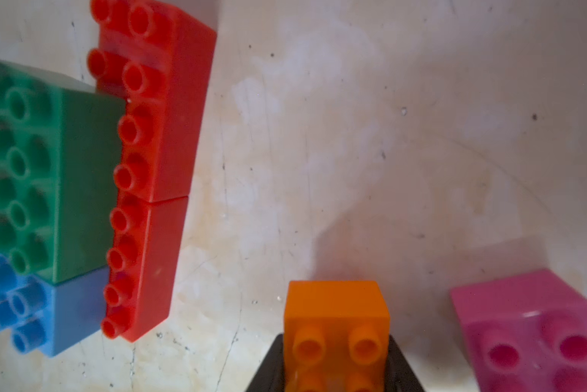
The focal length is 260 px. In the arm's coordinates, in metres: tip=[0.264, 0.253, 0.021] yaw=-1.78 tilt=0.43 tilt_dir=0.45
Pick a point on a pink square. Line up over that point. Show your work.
Pink square: pixel (530, 338)
Where the gripper would land: (326, 352)
Offset right in the image ≈ 0.060 m
Offset up in the image ≈ 0.019 m
Image right, in the arm's axes = (cos(yaw), sin(yaw)) = (cos(-1.78), sin(-1.78)) = (-0.208, -0.978)
Image up, in the arm's axes = (-sin(yaw), cos(yaw)) = (0.978, -0.208)
Move = offset right × image right + offset up × image up = 0.060 × (-0.208, -0.978) + 0.019 × (0.978, -0.208) = (0.006, -0.063) m
Goal = tip + move = (0.264, 0.253) + (0.006, -0.063) = (0.270, 0.190) m
Distance to move = √(0.006² + (-0.063)²) = 0.063 m
Lined up already (within 0.02 m)? 0.063 ≥ 0.02, so no
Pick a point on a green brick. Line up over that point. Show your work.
Green brick: pixel (48, 171)
Where the gripper would land: (326, 352)
Offset right in the image ≈ -0.087 m
Offset up in the image ≈ 0.062 m
Image right, in the arm's axes = (cos(yaw), sin(yaw)) = (cos(-1.78), sin(-1.78)) = (-0.208, -0.978)
Image up, in the arm's axes = (-sin(yaw), cos(yaw)) = (0.978, -0.208)
Move = offset right × image right + offset up × image up = -0.087 × (-0.208, -0.978) + 0.062 × (0.978, -0.208) = (0.079, 0.072) m
Goal = tip + move = (0.264, 0.253) + (0.079, 0.072) = (0.343, 0.325) m
Distance to move = √(0.079² + 0.072²) = 0.107 m
Lined up already (within 0.02 m)? 0.107 ≥ 0.02, so no
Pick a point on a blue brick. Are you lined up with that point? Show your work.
Blue brick: pixel (37, 310)
Where the gripper would land: (326, 352)
Offset right in the image ≈ -0.105 m
Offset up in the image ≈ 0.014 m
Image right, in the arm's axes = (cos(yaw), sin(yaw)) = (cos(-1.78), sin(-1.78)) = (-0.208, -0.978)
Image up, in the arm's axes = (-sin(yaw), cos(yaw)) = (0.978, -0.208)
Move = offset right × image right + offset up × image up = -0.105 × (-0.208, -0.978) + 0.014 × (0.978, -0.208) = (0.036, 0.100) m
Goal = tip + move = (0.264, 0.253) + (0.036, 0.100) = (0.300, 0.353) m
Distance to move = √(0.036² + 0.100²) = 0.106 m
Lined up (within 0.02 m)? 0.106 ≥ 0.02, so no
